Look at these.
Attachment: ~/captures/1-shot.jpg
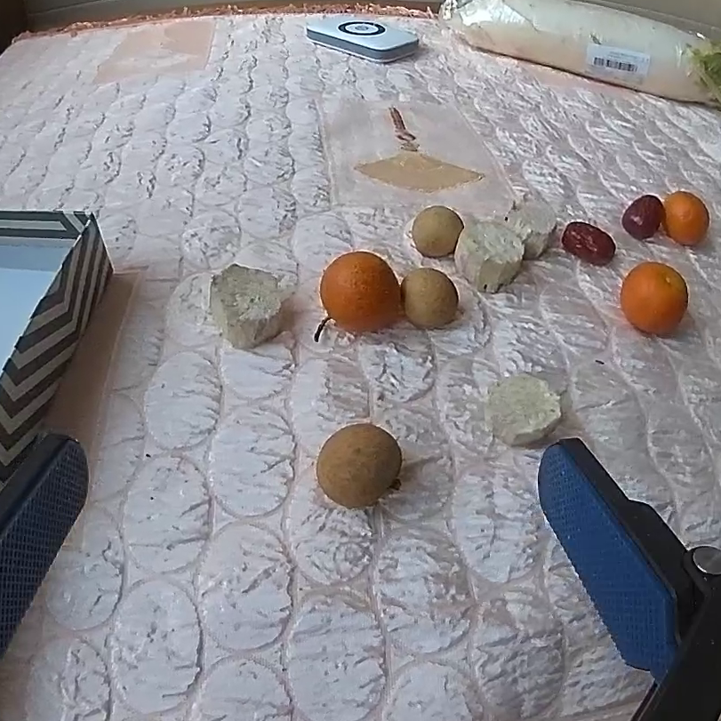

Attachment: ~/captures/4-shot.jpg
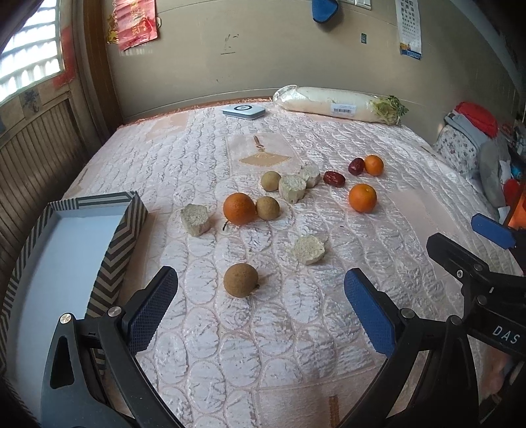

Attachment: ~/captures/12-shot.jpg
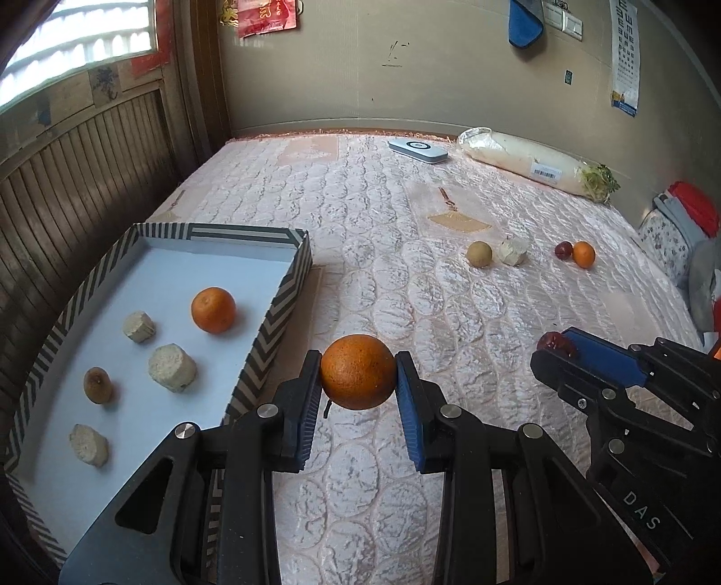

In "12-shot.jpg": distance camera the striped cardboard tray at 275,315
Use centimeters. It's about 16.9 centimeters away.
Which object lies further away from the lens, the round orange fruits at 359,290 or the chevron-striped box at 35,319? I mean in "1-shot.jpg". Farther: the round orange fruits
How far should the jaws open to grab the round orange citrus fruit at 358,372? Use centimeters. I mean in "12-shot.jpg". 3.0 centimeters or so.
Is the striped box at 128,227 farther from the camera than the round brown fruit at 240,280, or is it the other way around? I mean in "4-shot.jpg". Farther: the striped box
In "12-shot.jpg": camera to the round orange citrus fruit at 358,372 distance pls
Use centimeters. It's about 10.0 centimeters away.
